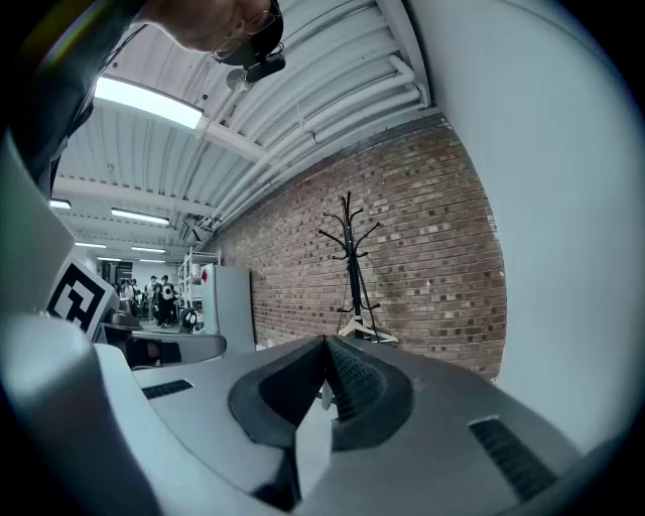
### Report the depth value at the spot at <285, 147>.
Around 1.28 m.

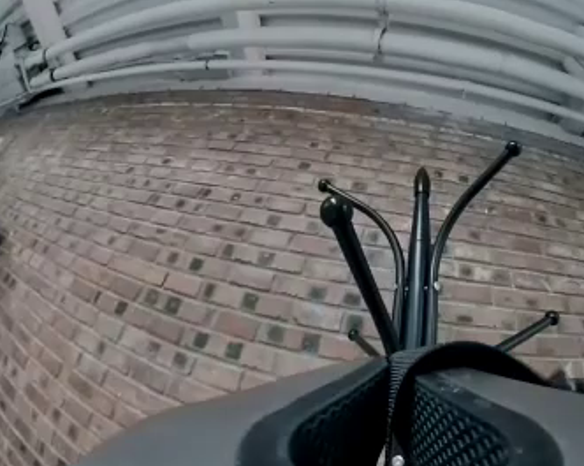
### Report the depth value at the spot at <204, 14>.
Around 1.03 m.

